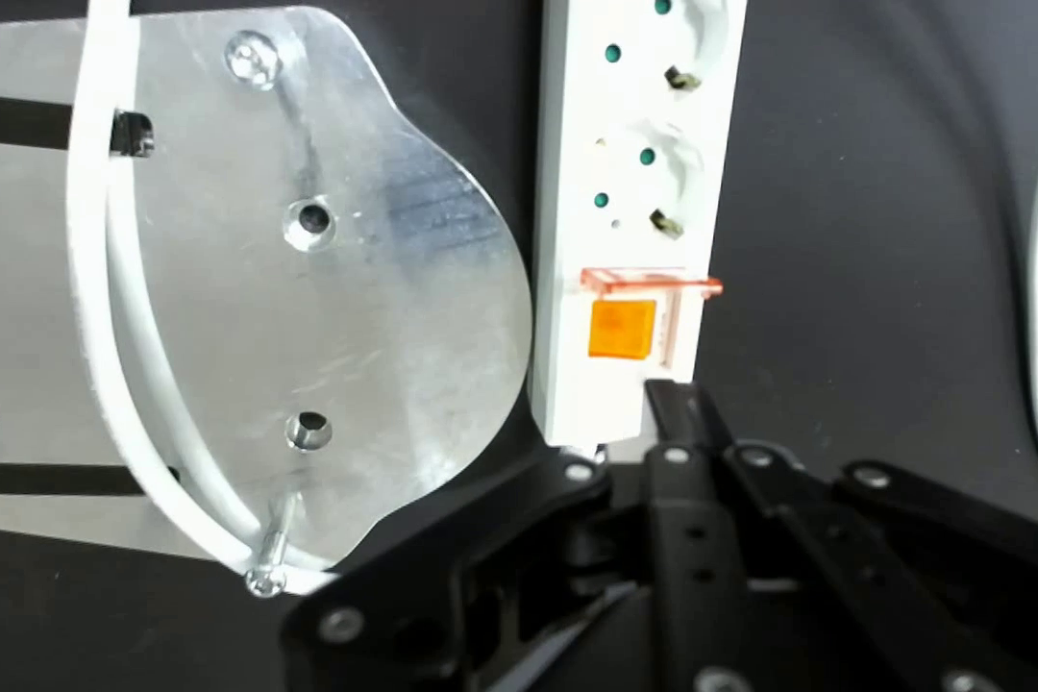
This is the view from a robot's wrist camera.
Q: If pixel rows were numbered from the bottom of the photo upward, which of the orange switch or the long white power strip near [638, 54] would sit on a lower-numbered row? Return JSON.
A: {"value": "the orange switch"}
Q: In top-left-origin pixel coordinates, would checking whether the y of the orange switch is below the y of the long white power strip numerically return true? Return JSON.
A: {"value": "no"}
